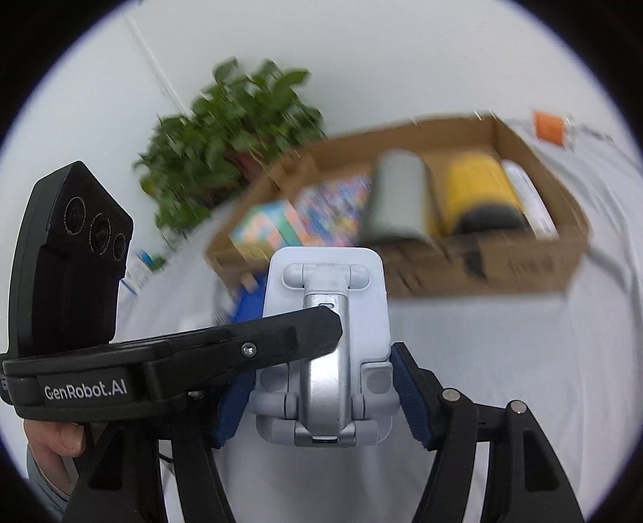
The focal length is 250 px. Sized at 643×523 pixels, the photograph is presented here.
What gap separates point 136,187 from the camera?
556 mm

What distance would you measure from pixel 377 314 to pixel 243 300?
17.1 centimetres

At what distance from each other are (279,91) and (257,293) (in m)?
0.442

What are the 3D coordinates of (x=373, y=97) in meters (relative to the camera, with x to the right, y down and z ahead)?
(0.126, -0.452, 0.483)

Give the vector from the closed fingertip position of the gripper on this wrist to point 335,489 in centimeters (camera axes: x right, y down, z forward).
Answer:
(0.8, 12.3, 0.7)

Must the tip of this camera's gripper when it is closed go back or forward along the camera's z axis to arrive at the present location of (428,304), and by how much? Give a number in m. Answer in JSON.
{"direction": "forward", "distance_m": 0.078}

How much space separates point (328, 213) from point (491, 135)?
0.343m

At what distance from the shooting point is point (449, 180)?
201 millimetres

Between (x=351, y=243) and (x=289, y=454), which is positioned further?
(x=351, y=243)

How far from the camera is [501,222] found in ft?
0.450

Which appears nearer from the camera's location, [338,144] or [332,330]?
[332,330]

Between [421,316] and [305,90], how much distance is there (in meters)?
0.620

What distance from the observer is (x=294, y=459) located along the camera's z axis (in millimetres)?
164

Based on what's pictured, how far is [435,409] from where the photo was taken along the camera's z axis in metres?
0.065

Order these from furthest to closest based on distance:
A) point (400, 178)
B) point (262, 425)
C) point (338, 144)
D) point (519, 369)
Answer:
point (338, 144) → point (400, 178) → point (519, 369) → point (262, 425)

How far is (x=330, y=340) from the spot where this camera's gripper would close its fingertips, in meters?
0.040

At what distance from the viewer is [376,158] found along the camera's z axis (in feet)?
1.425

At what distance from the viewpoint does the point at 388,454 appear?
0.467ft

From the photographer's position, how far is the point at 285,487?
0.482 ft

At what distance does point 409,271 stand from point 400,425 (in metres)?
0.119

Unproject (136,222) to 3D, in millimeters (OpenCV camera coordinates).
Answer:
(-557, -168, 570)

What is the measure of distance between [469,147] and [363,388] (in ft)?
1.501

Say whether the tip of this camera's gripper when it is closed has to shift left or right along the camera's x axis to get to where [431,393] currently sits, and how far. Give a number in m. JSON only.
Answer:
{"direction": "right", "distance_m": 0.036}

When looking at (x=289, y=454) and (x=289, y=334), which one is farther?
(x=289, y=454)

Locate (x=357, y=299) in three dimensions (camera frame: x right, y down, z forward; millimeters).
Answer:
(16, 10, 112)

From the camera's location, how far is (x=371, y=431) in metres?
0.087

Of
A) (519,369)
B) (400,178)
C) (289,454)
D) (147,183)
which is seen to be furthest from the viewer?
(147,183)
